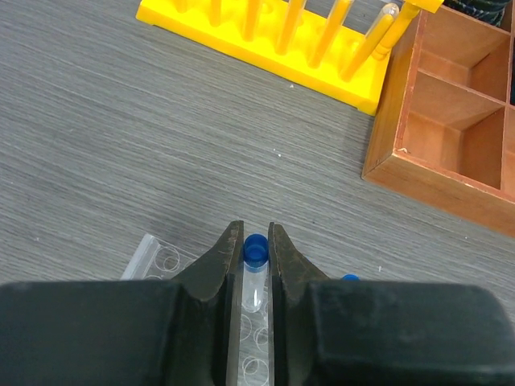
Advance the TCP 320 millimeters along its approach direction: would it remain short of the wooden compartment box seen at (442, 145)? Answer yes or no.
No

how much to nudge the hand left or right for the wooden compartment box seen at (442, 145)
Right 173 millimeters

